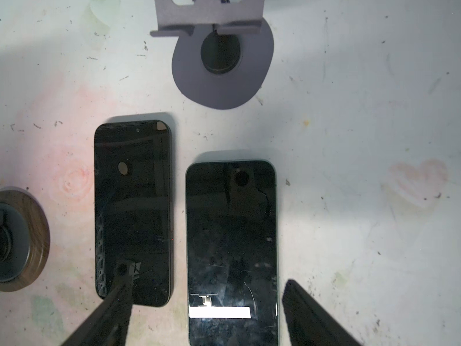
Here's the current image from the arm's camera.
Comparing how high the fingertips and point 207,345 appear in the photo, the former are higher.
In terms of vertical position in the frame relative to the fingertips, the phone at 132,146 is further up.
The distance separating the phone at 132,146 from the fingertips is 12 cm.
